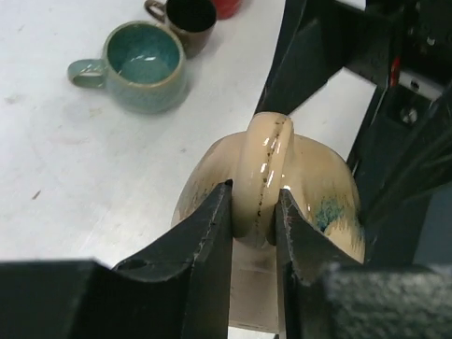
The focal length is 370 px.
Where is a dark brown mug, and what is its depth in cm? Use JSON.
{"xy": [189, 12], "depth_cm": 49.5}
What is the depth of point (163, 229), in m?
0.469
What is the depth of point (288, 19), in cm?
20.8
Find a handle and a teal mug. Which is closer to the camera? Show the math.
Handle: at (87, 72), depth ≈ 43.1 cm
Teal mug: at (139, 68), depth ≈ 50.4 cm
Compare the depths: 43.1 < 50.4
Answer: handle
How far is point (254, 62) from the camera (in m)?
0.573
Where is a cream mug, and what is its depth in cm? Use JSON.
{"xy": [265, 159], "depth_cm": 13.3}
